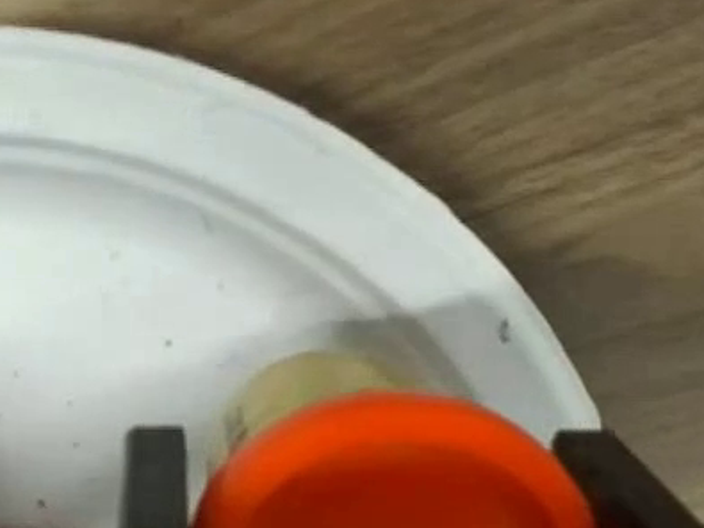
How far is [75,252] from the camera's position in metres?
0.22

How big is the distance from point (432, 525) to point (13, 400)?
0.10m

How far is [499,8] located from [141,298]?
0.07 meters

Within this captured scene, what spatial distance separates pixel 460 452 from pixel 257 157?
6.4 centimetres

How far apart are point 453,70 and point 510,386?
0.05 meters

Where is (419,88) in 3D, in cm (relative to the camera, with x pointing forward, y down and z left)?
(22.0, -2.9, -1.0)

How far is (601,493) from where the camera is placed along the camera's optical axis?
156mm

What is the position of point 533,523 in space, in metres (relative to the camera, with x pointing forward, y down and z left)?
(0.155, 0.030, -0.021)

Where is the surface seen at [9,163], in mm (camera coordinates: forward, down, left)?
(204, -16, 54)

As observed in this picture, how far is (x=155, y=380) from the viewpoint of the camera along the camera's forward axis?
23.0 cm

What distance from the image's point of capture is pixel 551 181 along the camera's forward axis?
22.8 cm

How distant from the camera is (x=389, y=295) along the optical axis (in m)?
0.21

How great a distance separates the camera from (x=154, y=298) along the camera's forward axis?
224mm

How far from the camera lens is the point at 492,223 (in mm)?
230

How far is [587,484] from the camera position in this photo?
6.29 inches

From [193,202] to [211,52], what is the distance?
0.03 metres

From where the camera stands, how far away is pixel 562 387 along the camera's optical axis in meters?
0.21
